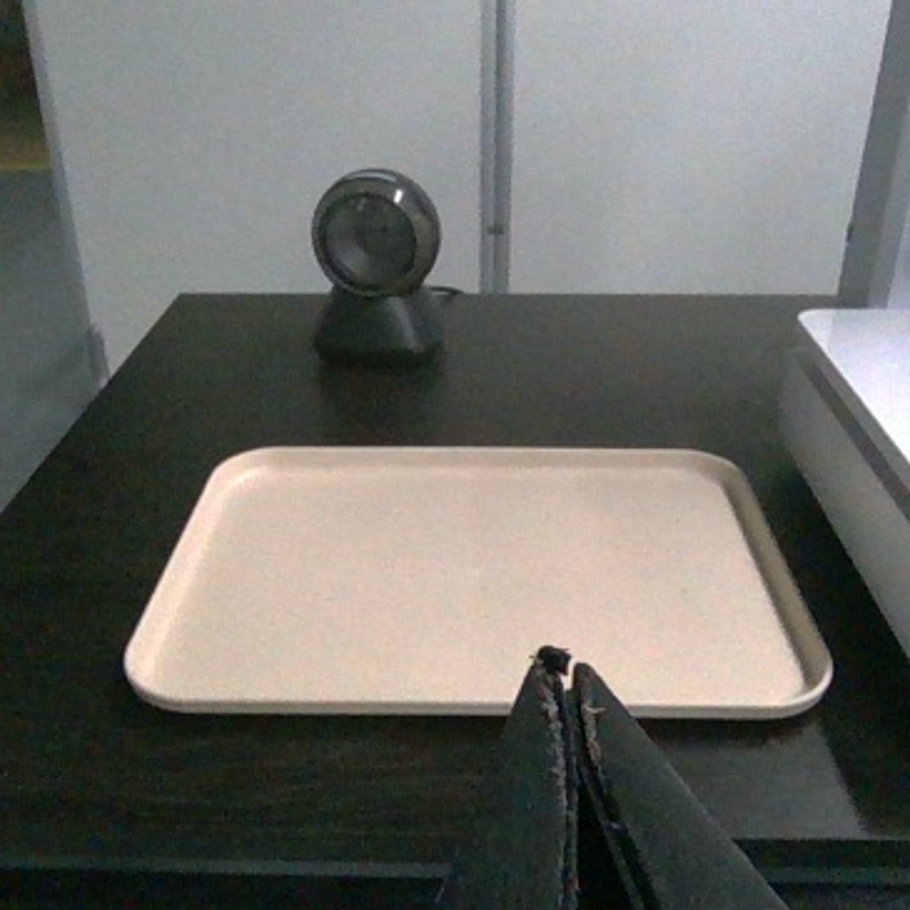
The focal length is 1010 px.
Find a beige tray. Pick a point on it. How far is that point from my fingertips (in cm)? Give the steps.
Where the fingertips would meet: pixel (556, 715), depth ≈ 10.0 cm
Beige tray: pixel (335, 579), depth ≈ 50.0 cm
Ahead = object depth - fingertip depth = 50.0 - 10.0 = 40.0 cm
Right of the fingertips ≈ -7.5 cm
Down from the fingertips ≈ 2.3 cm
Straight-line distance = sqrt(ahead^2 + right^2 + down^2) = sqrt(40.0^2 + (-7.5)^2 + 2.3^2) = 40.8 cm
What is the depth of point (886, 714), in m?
0.408
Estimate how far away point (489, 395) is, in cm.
69.0
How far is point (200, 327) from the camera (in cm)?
80.0
